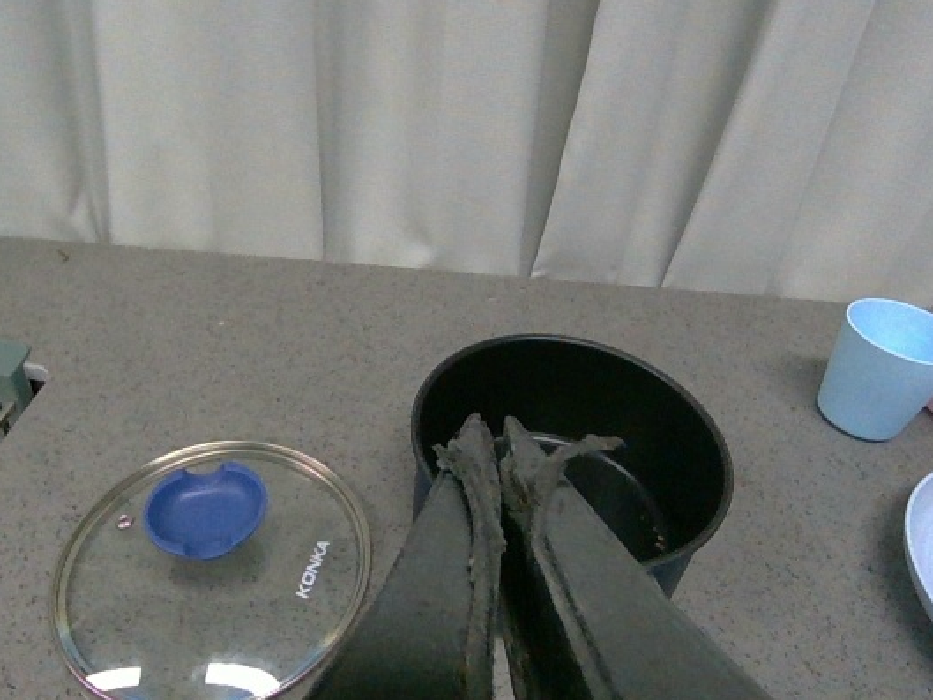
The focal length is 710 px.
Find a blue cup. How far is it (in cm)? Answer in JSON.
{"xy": [866, 399], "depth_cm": 49.7}
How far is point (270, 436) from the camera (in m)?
0.48
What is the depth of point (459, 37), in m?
0.54
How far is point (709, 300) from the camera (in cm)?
66.1
